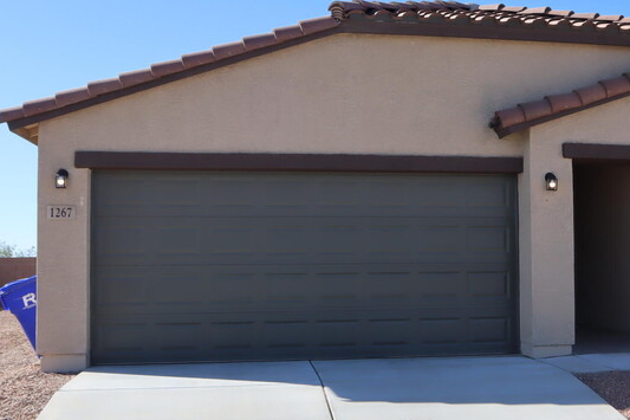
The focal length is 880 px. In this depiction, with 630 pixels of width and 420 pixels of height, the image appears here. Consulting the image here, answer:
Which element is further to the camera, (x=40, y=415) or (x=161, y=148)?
(x=161, y=148)

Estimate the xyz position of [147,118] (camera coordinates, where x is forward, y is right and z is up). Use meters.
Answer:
(10.05, -1.82, 1.00)

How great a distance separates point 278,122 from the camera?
1014cm

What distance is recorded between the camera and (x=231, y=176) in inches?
402

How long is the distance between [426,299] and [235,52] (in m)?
3.55

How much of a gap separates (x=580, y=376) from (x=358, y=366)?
246 cm

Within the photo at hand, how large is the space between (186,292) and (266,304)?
0.90 metres

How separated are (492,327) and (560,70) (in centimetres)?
332

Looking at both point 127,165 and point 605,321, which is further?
point 605,321

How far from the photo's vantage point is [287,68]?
1020 cm

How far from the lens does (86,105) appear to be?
995cm

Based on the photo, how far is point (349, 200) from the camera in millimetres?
10287

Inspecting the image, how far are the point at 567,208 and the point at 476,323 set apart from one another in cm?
175

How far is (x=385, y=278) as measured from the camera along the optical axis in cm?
1026

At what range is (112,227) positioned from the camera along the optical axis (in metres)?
10.1

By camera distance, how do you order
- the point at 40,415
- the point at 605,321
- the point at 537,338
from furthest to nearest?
the point at 605,321
the point at 537,338
the point at 40,415

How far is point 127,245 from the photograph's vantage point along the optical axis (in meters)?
10.1

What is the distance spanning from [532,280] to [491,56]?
2798mm

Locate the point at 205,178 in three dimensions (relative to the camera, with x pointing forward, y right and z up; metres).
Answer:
(10.21, -1.22, 0.36)

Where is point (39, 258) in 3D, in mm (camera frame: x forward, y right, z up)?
(9932, -2922, -525)

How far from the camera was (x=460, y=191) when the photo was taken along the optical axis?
10.4 metres

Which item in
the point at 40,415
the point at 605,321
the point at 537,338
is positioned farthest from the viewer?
the point at 605,321

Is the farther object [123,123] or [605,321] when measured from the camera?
[605,321]
